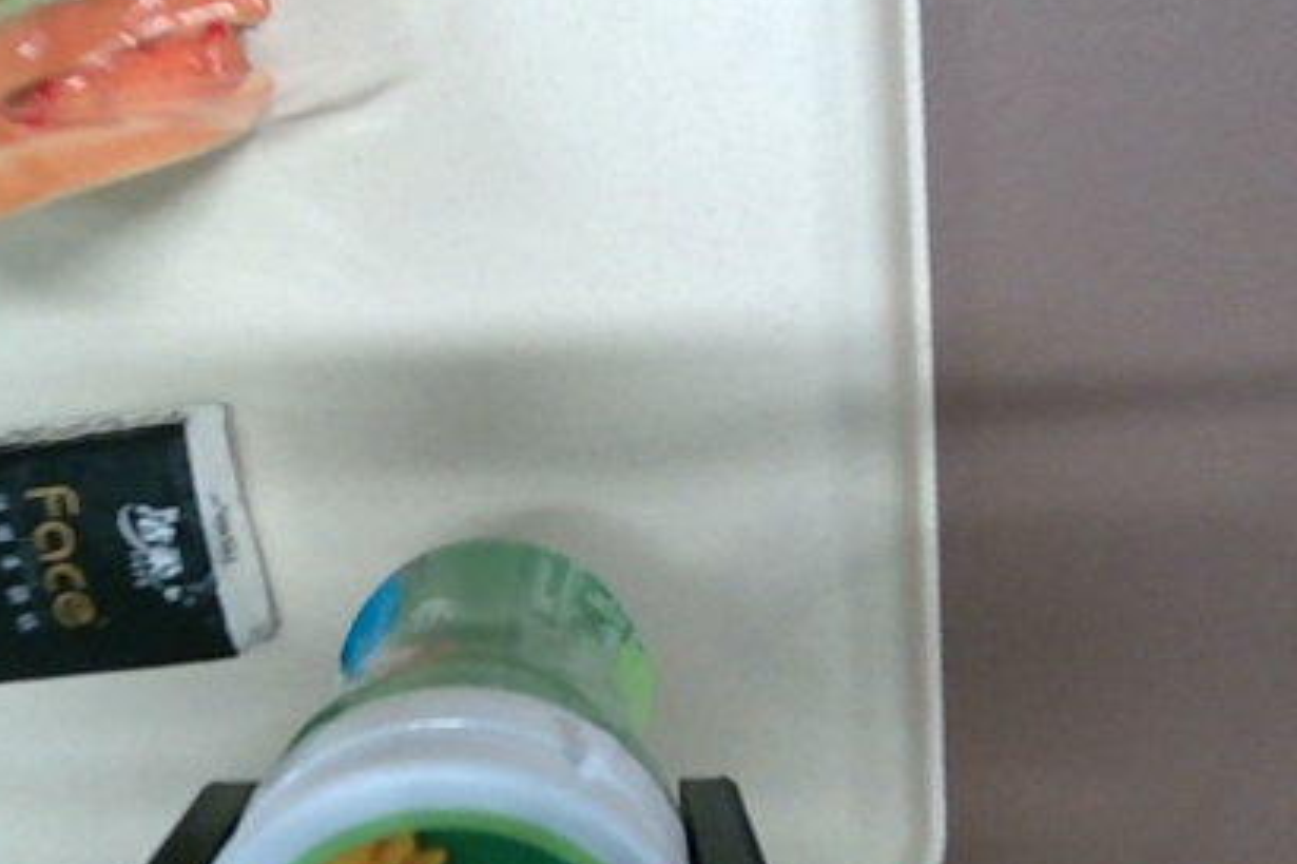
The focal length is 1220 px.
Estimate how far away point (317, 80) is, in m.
0.261
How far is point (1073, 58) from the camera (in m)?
0.247
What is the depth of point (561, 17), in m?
0.254
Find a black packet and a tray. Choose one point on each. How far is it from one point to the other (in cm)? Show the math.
Black packet: at (68, 549), depth: about 26.3 cm
Tray: at (586, 295), depth: about 26.6 cm
Difference across the image: about 12.5 cm
Depth difference = 26.6 - 26.3 = 0.3 cm
Straight-line distance = sqrt(difference across the image^2 + depth difference^2) = sqrt(12.5^2 + 0.3^2) = 12.5 cm
